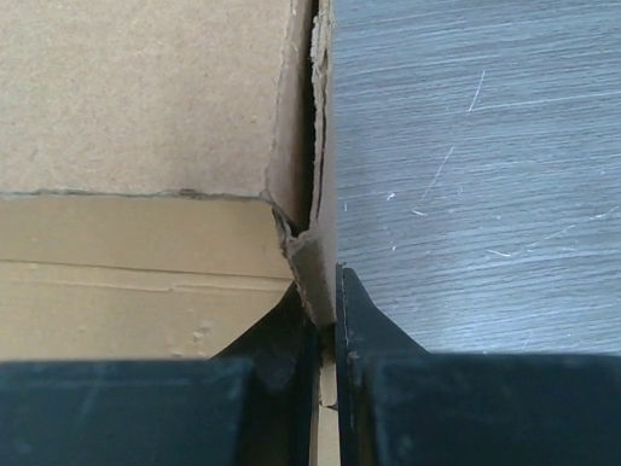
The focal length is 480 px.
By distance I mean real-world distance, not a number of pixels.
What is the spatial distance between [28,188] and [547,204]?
0.835 ft

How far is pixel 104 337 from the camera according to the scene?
24.4 cm

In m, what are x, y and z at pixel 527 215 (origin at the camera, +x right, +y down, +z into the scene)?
(0.119, -0.010, 0.255)

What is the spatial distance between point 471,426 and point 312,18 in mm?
79

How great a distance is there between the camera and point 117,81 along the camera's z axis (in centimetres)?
7.2

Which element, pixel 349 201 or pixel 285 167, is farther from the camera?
pixel 349 201

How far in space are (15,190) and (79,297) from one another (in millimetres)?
201

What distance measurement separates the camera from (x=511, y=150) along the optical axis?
10.34 inches

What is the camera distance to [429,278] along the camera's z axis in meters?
0.25

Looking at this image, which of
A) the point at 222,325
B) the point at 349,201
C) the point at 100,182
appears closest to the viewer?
the point at 100,182

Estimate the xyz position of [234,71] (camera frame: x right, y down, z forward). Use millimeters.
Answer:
(-11, -24, 72)

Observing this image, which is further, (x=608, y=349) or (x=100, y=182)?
(x=608, y=349)

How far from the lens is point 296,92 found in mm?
79

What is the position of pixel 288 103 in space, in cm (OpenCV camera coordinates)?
(-0.3, -2.0, 7.4)

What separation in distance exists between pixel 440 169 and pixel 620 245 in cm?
10.5

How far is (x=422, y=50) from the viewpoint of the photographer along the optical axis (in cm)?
27.7

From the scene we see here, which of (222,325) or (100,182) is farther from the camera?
(222,325)

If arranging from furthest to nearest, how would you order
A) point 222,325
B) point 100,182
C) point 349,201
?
point 349,201 → point 222,325 → point 100,182

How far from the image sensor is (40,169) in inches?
2.63

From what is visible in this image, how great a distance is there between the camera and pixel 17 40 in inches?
3.09

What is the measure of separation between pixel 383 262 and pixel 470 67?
12.9 centimetres

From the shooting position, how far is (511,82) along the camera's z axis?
0.887ft

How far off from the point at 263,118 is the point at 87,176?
0.03 meters
